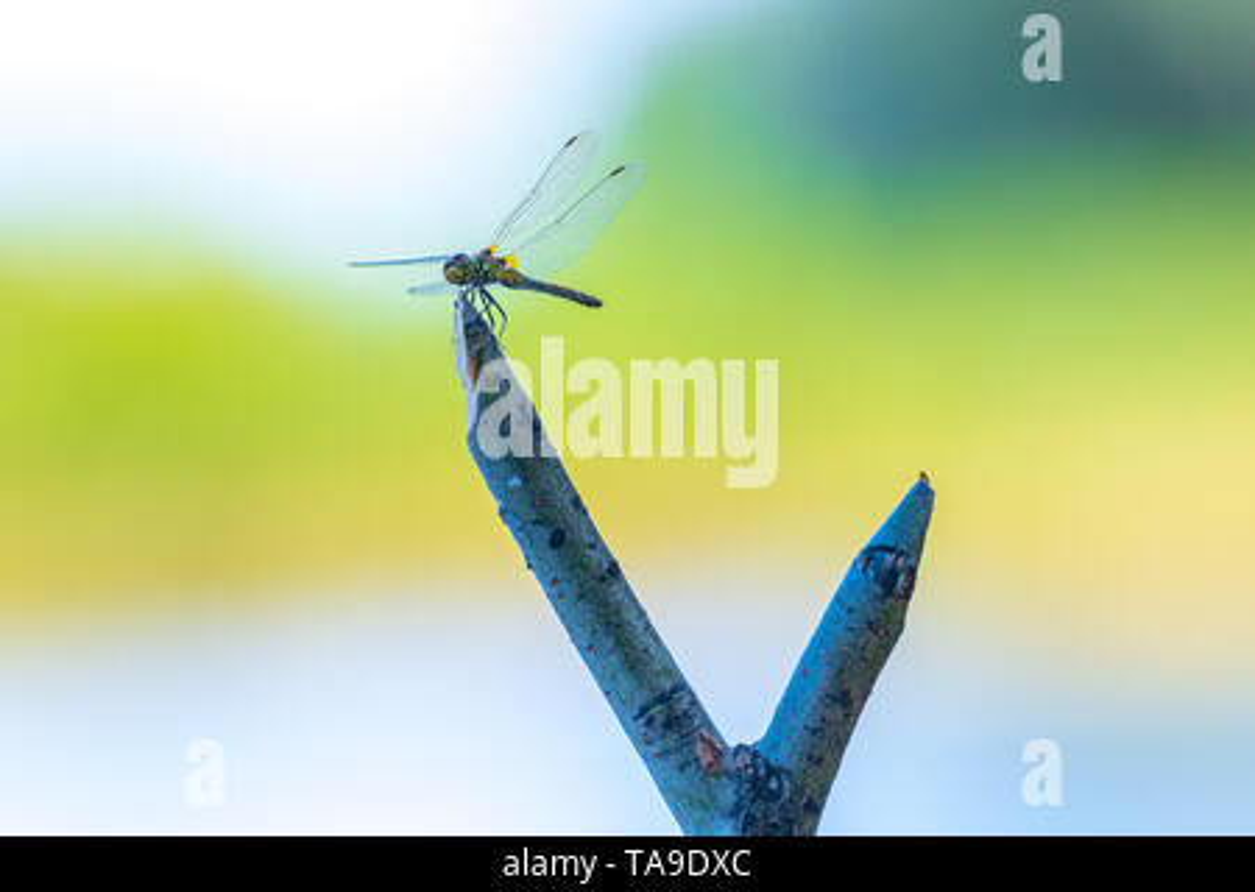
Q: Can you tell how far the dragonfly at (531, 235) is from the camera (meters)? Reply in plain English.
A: Seen from the camera, the dragonfly at (531, 235) lies at a depth of 0.314 m.
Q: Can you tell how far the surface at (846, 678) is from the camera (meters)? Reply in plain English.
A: Seen from the camera, the surface at (846, 678) lies at a depth of 0.200 m.
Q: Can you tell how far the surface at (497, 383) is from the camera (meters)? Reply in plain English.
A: Seen from the camera, the surface at (497, 383) lies at a depth of 0.203 m.
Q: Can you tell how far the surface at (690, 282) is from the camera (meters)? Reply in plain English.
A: Seen from the camera, the surface at (690, 282) lies at a depth of 0.393 m.
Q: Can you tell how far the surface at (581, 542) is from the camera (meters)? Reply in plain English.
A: Seen from the camera, the surface at (581, 542) lies at a depth of 0.196 m.
